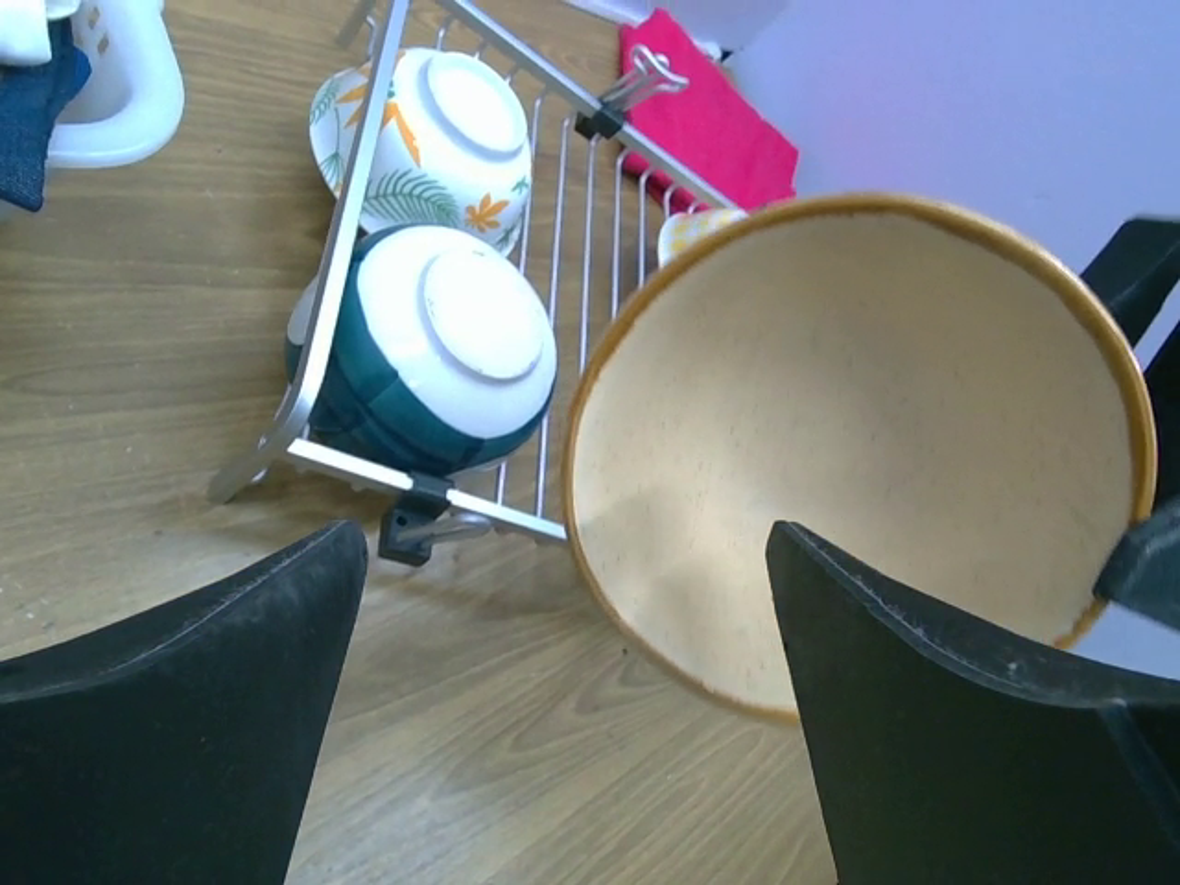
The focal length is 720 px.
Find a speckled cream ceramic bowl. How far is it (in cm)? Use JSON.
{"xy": [860, 445], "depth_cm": 15.2}
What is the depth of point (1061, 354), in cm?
12.8
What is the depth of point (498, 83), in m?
0.353
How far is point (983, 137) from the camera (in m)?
0.674
